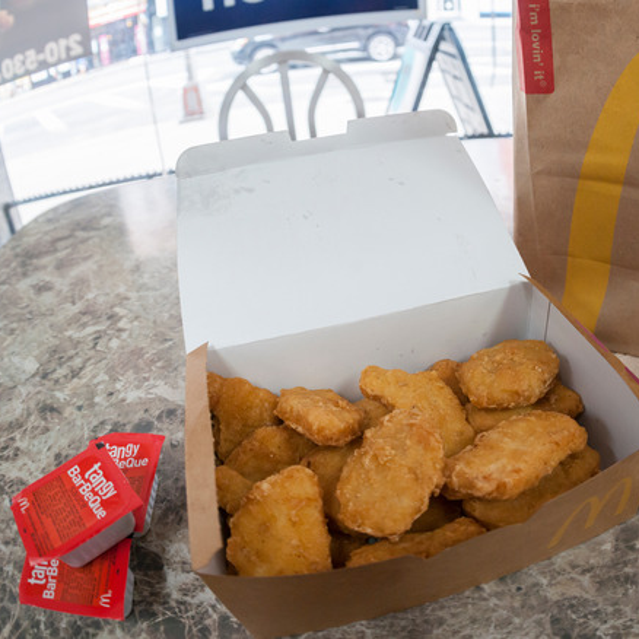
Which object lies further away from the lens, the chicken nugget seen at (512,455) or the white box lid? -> Comparing the white box lid and the chicken nugget seen at (512,455), the more distant object is the white box lid.
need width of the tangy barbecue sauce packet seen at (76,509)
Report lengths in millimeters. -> The tangy barbecue sauce packet seen at (76,509) is approximately 49 millimeters in width.
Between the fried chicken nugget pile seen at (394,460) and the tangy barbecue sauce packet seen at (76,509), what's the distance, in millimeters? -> The segment joining the fried chicken nugget pile seen at (394,460) and the tangy barbecue sauce packet seen at (76,509) has a length of 134 millimeters.
